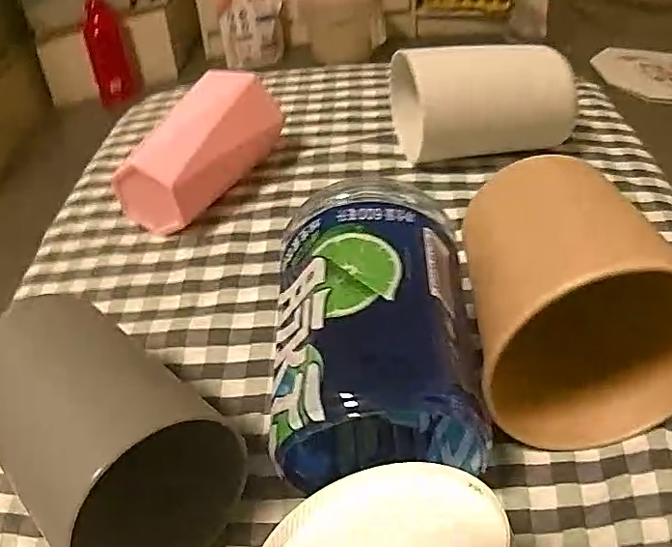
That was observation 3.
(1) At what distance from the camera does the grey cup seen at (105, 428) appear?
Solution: 15.1 cm
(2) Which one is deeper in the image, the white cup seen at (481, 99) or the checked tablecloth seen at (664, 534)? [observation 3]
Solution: The white cup
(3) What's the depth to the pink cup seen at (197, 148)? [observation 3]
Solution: 31.2 cm
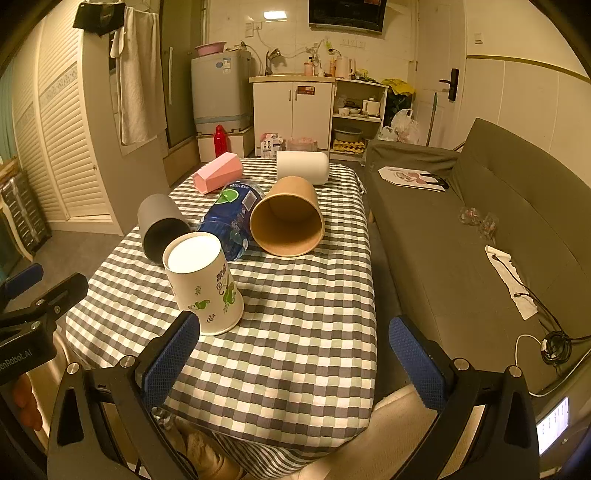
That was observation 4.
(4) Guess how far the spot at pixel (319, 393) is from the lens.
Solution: 16.2 cm
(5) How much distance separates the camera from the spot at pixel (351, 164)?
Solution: 194.1 cm
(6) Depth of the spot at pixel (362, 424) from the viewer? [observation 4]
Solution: 13.9 cm
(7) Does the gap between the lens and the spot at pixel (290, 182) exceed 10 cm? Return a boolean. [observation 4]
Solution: True
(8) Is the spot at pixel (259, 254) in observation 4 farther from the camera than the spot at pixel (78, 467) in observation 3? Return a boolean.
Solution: True
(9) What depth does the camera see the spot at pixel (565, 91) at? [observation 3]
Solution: 32.5 cm
